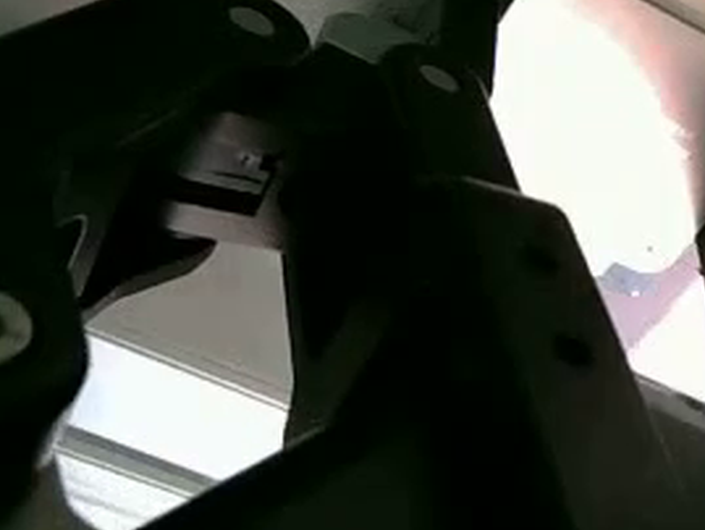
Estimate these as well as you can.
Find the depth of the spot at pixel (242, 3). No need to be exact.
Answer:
11 centimeters
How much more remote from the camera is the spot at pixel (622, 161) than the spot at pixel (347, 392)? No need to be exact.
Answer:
5 centimeters
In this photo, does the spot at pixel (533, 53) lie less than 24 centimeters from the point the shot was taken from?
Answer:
yes
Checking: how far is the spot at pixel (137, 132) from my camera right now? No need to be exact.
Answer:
10 centimeters
